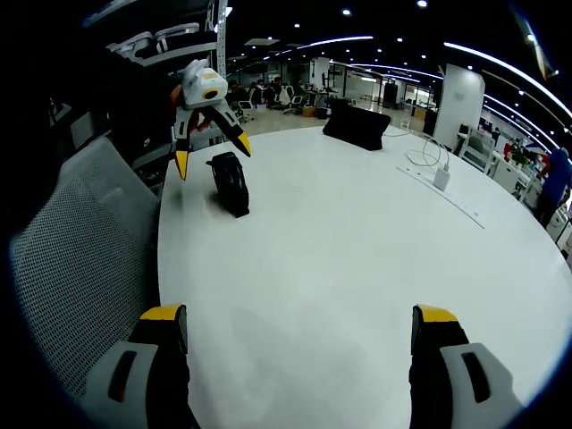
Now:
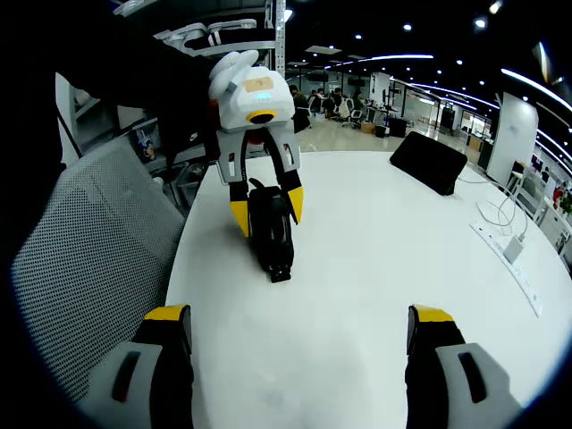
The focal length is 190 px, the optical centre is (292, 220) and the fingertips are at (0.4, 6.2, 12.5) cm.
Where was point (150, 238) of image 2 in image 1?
[134, 222]
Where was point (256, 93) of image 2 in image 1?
[208, 79]
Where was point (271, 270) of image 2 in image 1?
[234, 210]
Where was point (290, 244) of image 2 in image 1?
[245, 188]
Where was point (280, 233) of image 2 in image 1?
[237, 178]
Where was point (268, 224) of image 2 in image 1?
[228, 174]
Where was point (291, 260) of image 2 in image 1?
[247, 199]
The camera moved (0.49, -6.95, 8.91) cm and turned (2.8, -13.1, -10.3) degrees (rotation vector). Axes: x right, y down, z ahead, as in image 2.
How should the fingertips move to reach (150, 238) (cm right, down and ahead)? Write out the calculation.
Match in image 1: (134, 222)
Lens distortion: too large to triangulate
Depth ≈ 23.0 cm
Right of the camera ≈ -21.7 cm
Down from the camera ≈ 2.8 cm
Offset = (right, down, depth) − fingertips = (-21.7, 2.8, 23.0) − (0.4, 6.2, 12.5) = (-22.1, -3.4, 10.5) cm
Between the fingers? no
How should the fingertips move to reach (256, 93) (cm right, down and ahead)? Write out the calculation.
Match in image 1: (208, 79)
Lens distortion: too large to triangulate
Depth ≈ 13.4 cm
Right of the camera ≈ -3.1 cm
Down from the camera ≈ -10.8 cm
Offset = (right, down, depth) − fingertips = (-3.1, -10.8, 13.4) − (0.4, 6.2, 12.5) = (-3.5, -17.0, 0.9) cm
Between the fingers? no
